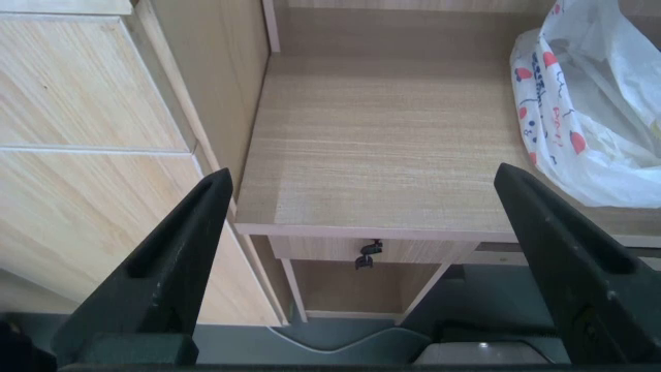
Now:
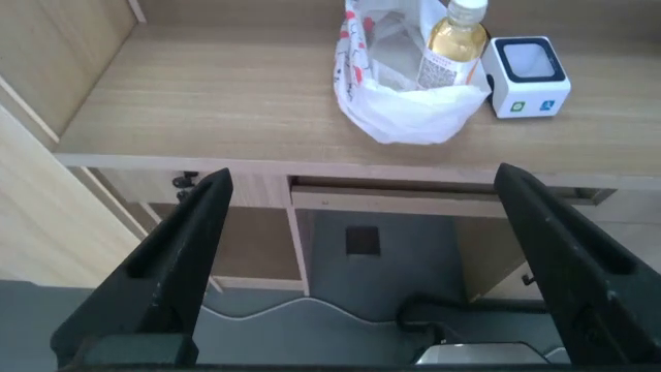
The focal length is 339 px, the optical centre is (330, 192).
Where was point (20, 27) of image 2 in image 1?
[217, 83]
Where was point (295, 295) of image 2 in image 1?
[386, 324]
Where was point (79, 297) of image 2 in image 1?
hidden
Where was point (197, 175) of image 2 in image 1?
[386, 240]
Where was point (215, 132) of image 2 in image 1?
[414, 194]
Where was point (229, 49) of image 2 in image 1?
[386, 85]
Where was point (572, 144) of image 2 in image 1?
out of view
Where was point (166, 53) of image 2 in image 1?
[317, 91]
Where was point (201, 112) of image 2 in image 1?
[388, 167]
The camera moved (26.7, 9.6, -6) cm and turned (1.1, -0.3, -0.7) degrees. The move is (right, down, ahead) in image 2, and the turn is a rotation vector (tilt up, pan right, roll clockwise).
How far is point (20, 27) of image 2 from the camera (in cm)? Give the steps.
Match in image 1: (217, 83)
Lens distortion: small
Corrected for the turn = (217, 83) rotated by (-1.1, 0.3, 0.7) degrees = (221, 89)
Parallax in x = 221 − 20 = 201 px
Pixels from centre = 221 − 330 = -109 px
Depth = (focal length × move right − pixels from centre × move ahead) ÷ parallax = (339 × 26.7 − (-109) × (-6)) ÷ 201 = (9051.3 − 654) ÷ 201 = 8397.3 ÷ 201 = 41.8 cm
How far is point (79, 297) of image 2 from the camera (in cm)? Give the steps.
Match in image 1: hidden, so can't triangulate
Estimated depth ≈ 105.8 cm
